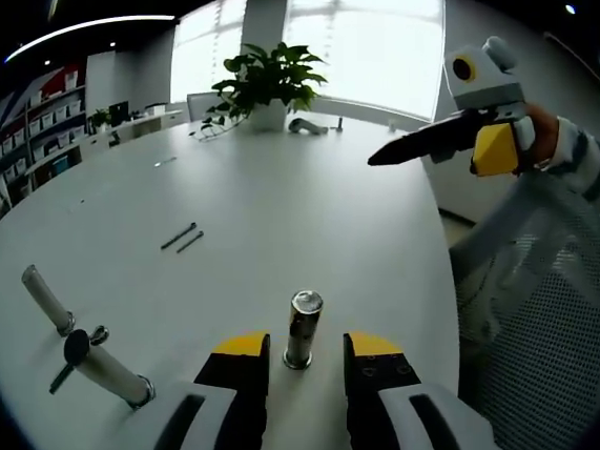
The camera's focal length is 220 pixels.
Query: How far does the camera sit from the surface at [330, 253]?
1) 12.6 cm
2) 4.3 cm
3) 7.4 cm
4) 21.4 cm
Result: 4
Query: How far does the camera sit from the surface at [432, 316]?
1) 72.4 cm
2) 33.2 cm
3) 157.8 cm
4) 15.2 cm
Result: 4
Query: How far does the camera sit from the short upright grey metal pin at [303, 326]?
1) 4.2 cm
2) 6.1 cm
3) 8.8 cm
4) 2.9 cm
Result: 3
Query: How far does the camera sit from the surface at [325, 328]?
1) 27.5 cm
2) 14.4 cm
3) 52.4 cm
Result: 2
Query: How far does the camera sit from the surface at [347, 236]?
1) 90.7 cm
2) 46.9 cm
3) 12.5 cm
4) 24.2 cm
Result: 4
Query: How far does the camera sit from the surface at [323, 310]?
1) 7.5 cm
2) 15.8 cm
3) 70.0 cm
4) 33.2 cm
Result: 2
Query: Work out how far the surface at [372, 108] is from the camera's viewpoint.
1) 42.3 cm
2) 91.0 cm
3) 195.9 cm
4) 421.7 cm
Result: 3
